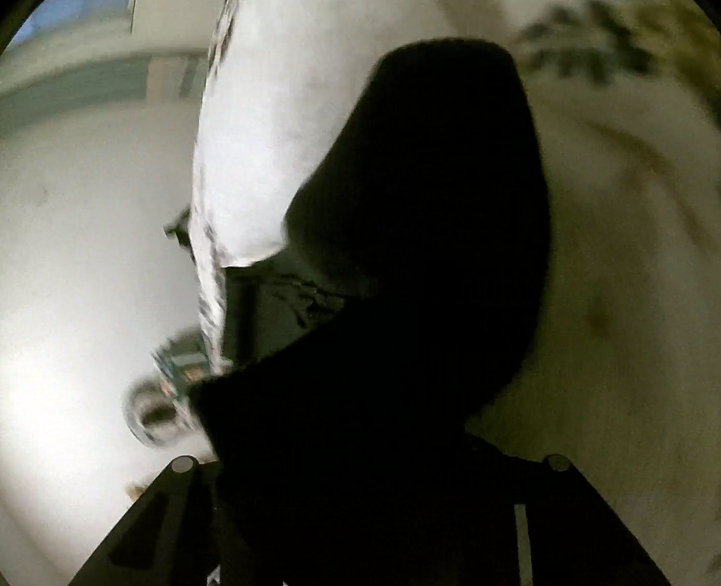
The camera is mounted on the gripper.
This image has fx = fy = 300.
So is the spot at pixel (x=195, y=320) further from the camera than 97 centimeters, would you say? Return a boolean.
true

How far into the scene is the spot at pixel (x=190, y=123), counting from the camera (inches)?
55.4 inches

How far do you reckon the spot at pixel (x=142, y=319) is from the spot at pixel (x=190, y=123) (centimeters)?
122.0 centimeters

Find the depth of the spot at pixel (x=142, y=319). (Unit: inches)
54.9 inches

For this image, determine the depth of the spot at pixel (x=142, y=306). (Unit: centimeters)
139.2 centimeters

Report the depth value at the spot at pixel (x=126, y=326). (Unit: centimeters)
132.9 centimeters

